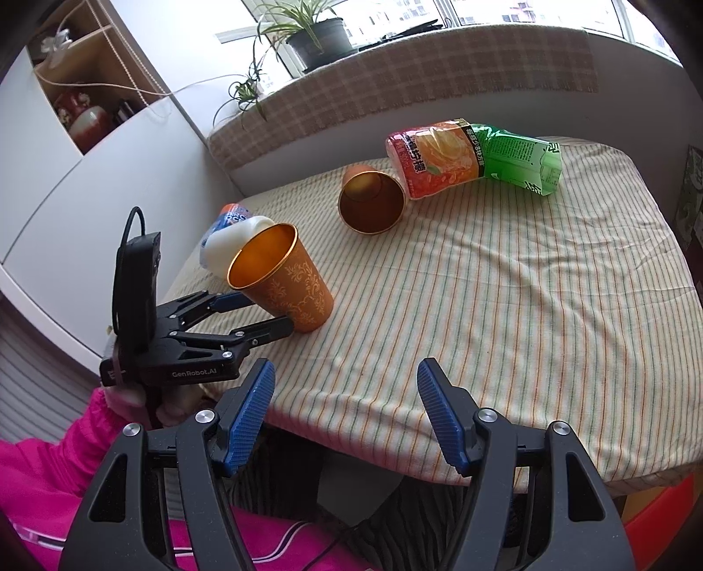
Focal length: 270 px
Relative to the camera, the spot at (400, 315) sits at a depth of 217mm.
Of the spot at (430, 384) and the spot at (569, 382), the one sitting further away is the spot at (569, 382).
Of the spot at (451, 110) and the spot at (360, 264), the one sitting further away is the spot at (451, 110).
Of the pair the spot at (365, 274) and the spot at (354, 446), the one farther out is the spot at (365, 274).
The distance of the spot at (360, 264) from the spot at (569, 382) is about 216mm.
